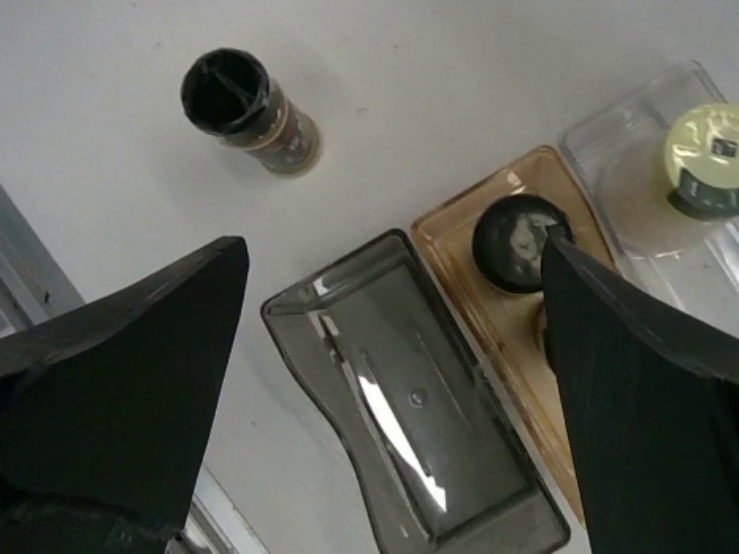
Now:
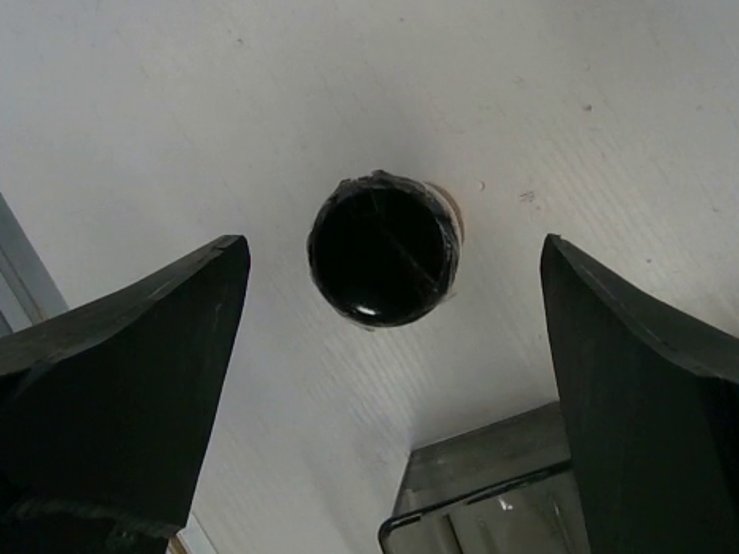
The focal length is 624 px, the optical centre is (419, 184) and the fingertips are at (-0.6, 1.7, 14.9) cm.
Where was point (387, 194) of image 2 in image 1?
[222, 55]
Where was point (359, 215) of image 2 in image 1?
[207, 69]
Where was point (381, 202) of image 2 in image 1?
[220, 61]
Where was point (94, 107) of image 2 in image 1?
[60, 106]
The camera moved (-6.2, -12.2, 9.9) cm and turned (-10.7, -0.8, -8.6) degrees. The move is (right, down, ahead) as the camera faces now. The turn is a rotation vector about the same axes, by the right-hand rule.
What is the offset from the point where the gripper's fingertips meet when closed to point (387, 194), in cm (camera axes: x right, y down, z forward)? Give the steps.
Same point in image 1: (222, 55)
Lens distortion: small
Corrected for the turn = (222, 55) rotated by (10.7, 0.8, 8.6) degrees = (251, -102)
Parallax in y = -102 − 194 = -296 px
Pixels from centre = -102 − 184 = -286 px
Depth = (focal length × move down − pixels from centre × move ahead) ÷ parallax = (624 × (-12.2) − (-286) × 9.9) ÷ (-296) = (-7612.8 − (-2831.4)) ÷ (-296) = -4781.4 ÷ (-296) = 16.2 cm
Right of the camera = (x − centre x) × depth ÷ focal length = (387 − 419) × 16.2 ÷ 624 = -0.8 cm
Down from the camera = (y − centre y) × depth ÷ focal length = (194 − 184) × 16.2 ÷ 624 = 0.3 cm
From the fingertips = (right, down, depth) − fingertips = (-0.8, 0.3, 16.2) − (-0.6, 1.7, 14.9) = (-0.2, -1.4, 1.3) cm
Is that point where the fingertips would close? no
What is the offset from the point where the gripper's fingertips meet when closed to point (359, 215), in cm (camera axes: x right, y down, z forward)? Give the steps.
Same point in image 1: (207, 69)
Lens distortion: small
Corrected for the turn = (207, 69) rotated by (10.7, 0.8, 8.6) degrees = (234, -88)
Parallax in y = -88 − 215 = -303 px
Pixels from centre = -88 − 184 = -272 px
Depth = (focal length × move down − pixels from centre × move ahead) ÷ parallax = (624 × (-12.2) − (-272) × 9.9) ÷ (-303) = (-7612.8 − (-2692.8)) ÷ (-303) = -4920 ÷ (-303) = 16.2 cm
Right of the camera = (x − centre x) × depth ÷ focal length = (359 − 419) × 16.2 ÷ 624 = -1.6 cm
Down from the camera = (y − centre y) × depth ÷ focal length = (215 − 184) × 16.2 ÷ 624 = 0.8 cm
From the fingertips = (right, down, depth) − fingertips = (-1.6, 0.8, 16.2) − (-0.6, 1.7, 14.9) = (-1.0, -0.9, 1.3) cm
Is that point where the fingertips would close? maybe
